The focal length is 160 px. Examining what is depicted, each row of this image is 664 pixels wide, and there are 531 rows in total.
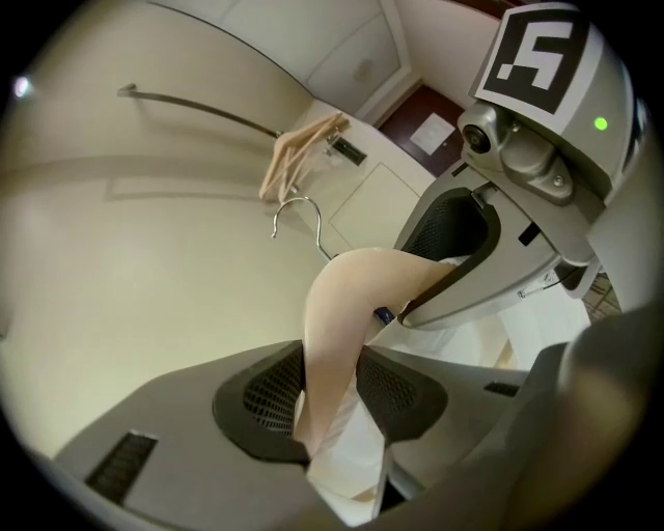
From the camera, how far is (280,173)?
0.543 metres

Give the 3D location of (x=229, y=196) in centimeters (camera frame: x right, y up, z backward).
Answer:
(-40.5, 26.6, -53.2)

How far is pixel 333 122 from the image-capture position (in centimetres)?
45.1

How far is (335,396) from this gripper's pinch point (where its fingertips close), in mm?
43

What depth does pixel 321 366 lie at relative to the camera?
0.270ft

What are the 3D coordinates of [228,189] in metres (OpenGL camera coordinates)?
(-0.433, 0.312, -0.554)

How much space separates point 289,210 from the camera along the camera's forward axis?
0.776 meters

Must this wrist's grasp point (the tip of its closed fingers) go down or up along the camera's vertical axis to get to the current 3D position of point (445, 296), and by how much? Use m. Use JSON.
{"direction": "up", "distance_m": 0.035}

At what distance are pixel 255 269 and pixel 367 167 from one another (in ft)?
1.942

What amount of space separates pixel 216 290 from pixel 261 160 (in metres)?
0.845

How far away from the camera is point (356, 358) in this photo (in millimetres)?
89

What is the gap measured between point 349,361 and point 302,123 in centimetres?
104.0

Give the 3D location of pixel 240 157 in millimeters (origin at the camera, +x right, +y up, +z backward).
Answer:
(-492, 572, -677)

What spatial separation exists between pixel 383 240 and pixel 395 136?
1077 millimetres

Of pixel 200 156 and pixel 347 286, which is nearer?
pixel 347 286

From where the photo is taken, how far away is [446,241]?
0.378 feet

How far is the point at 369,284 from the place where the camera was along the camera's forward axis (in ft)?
0.334

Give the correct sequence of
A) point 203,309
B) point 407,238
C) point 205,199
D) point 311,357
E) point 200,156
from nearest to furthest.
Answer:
point 311,357 < point 407,238 < point 203,309 < point 205,199 < point 200,156

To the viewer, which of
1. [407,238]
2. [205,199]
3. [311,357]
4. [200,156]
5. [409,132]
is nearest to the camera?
[311,357]

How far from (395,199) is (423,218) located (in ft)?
1.776

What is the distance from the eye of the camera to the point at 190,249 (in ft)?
1.016

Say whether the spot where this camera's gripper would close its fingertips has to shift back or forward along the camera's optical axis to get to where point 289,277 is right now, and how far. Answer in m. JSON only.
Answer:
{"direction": "forward", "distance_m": 0.373}

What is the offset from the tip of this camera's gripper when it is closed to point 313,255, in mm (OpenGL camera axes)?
(-83, 84, -542)

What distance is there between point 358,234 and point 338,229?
9.9 cm

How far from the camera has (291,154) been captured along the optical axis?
561 mm

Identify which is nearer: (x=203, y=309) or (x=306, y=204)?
(x=203, y=309)

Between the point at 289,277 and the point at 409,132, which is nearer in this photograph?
the point at 289,277
